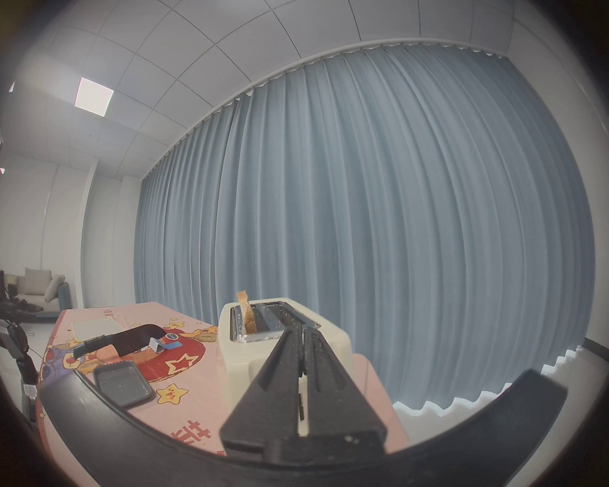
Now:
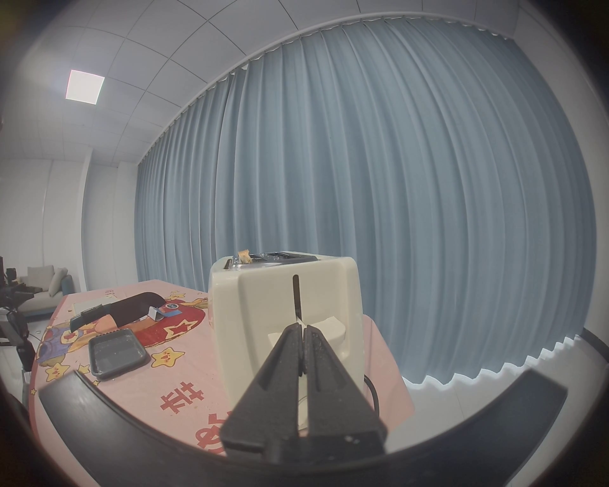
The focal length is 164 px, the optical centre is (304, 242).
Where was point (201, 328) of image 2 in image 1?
[202, 365]
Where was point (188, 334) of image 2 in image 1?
[190, 370]
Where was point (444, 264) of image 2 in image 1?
[442, 293]
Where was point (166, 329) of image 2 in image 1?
[167, 363]
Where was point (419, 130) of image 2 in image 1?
[417, 161]
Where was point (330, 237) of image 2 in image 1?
[329, 268]
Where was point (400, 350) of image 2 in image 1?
[399, 378]
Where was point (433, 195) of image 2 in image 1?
[431, 226]
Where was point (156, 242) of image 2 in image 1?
[155, 260]
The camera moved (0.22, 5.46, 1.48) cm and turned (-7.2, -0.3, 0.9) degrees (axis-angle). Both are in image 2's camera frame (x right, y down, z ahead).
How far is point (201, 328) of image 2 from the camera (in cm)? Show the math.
Same point in image 1: (202, 365)
Lens distortion: too large to triangulate
Estimated depth ~ 30.2 cm
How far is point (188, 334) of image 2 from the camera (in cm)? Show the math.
Same point in image 1: (190, 370)
Lens distortion: too large to triangulate
Estimated depth ~ 27.3 cm
